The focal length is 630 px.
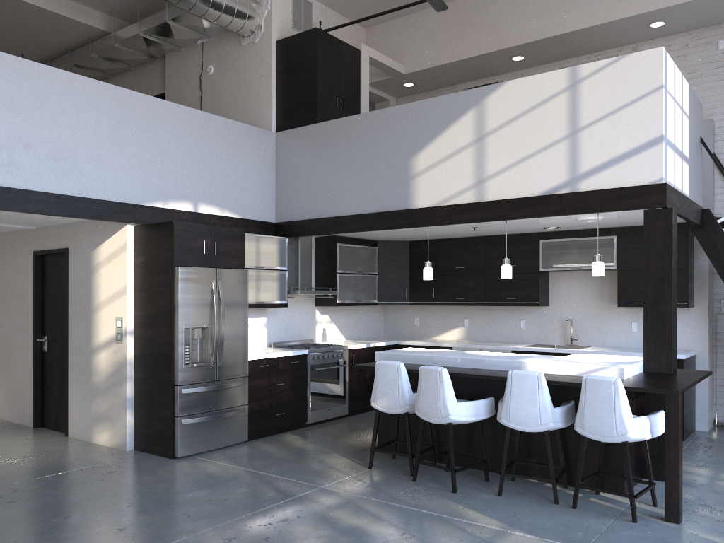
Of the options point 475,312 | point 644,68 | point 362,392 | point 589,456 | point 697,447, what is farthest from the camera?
point 475,312

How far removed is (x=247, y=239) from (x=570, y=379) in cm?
373

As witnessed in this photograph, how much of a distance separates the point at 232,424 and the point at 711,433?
510cm

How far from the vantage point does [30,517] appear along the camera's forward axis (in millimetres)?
4192

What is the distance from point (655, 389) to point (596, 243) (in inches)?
136

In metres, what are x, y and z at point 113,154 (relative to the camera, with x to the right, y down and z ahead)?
(-2.36, -1.20, 5.95)

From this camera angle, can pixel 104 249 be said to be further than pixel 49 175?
Yes

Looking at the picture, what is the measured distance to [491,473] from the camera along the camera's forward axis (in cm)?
524

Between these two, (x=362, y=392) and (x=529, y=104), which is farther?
(x=362, y=392)

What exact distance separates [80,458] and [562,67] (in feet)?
24.0

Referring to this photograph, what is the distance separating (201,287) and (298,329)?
7.39 ft

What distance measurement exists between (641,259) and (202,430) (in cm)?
503

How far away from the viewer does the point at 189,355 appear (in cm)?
579

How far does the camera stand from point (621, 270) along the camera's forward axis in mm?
7129

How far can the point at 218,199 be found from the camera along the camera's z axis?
696cm

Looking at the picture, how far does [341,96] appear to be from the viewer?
7.72m

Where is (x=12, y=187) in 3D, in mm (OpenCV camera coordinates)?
(-2892, -773, 5186)

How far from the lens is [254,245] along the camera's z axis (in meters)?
6.91

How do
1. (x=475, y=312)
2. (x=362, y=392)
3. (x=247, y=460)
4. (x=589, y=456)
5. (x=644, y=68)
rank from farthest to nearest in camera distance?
(x=475, y=312), (x=362, y=392), (x=247, y=460), (x=644, y=68), (x=589, y=456)

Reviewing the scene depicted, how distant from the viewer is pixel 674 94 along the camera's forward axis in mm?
5427

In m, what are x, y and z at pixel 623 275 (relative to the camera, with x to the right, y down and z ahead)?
(2.97, -0.07, 7.11)

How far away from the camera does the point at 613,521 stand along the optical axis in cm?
411

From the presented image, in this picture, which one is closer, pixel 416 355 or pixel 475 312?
pixel 416 355
